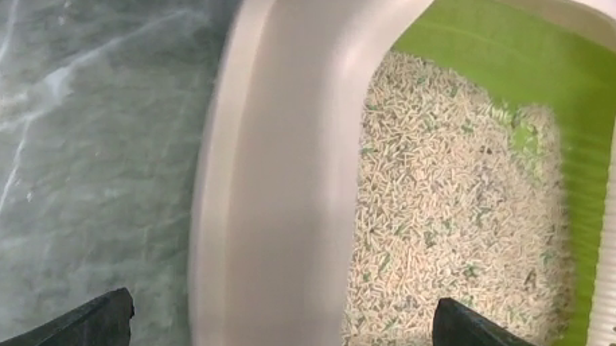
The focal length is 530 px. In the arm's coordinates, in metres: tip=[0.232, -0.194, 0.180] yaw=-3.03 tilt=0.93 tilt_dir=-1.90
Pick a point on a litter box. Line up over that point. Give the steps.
Litter box: at (526, 30)
Where the gripper would land: (183, 270)
Gap right in the image ≈ 0.209 m
Gap up in the image ≈ 0.138 m
Image right, in the arm's axes = (cos(yaw), sin(yaw)) = (cos(-3.03), sin(-3.03)) = (-0.994, -0.111)
Image up, in the arm's axes = (-sin(yaw), cos(yaw)) = (0.111, -0.994)
Move = gap right × image right + gap up × image up = 0.209 × (-0.994, -0.111) + 0.138 × (0.111, -0.994) = (-0.192, -0.160) m
Goal = tip + move = (0.232, -0.194) + (-0.192, -0.160) = (0.040, -0.354) m
Length of the move = √((-0.192)² + (-0.160)²) = 0.250 m
Lined up to begin with (within 0.02 m)? 0.250 ≥ 0.02, so no
